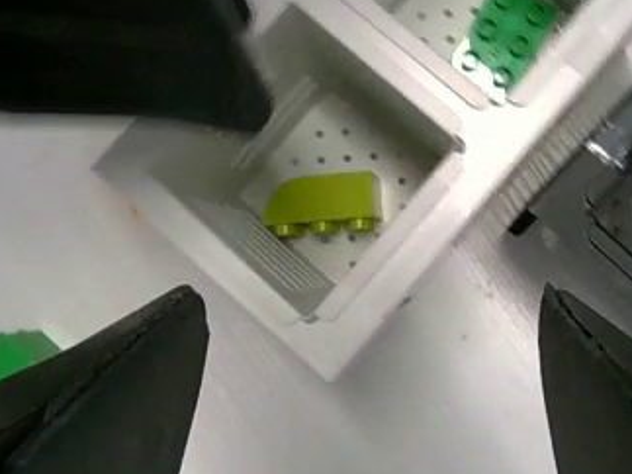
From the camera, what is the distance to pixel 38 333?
40.2 centimetres

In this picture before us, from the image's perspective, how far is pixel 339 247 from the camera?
354 millimetres

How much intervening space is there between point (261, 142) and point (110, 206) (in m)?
0.11

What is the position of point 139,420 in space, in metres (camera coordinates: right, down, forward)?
(-0.026, 0.027, 0.118)

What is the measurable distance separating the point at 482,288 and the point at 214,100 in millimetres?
206

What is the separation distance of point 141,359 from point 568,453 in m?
0.07

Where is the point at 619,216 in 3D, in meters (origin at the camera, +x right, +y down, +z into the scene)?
(0.136, -0.009, 0.331)

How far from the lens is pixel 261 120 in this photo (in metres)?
0.21

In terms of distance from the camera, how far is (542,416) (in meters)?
0.35

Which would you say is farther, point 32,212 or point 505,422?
point 32,212

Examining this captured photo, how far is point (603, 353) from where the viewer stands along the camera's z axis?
0.11 meters

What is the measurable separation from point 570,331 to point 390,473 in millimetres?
265

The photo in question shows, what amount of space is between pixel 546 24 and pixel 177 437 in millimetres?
263

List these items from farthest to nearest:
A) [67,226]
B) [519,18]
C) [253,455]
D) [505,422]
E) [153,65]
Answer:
[67,226]
[253,455]
[505,422]
[519,18]
[153,65]

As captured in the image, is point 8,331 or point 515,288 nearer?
point 515,288

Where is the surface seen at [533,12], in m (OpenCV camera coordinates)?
(0.096, -0.100, 0.329)

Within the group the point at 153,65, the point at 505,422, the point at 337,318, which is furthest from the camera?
the point at 505,422

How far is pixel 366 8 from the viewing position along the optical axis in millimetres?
248

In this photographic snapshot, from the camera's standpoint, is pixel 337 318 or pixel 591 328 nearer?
pixel 591 328

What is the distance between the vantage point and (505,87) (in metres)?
0.33

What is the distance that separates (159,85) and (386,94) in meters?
0.11

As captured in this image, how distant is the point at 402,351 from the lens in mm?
370

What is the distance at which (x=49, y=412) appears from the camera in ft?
0.30
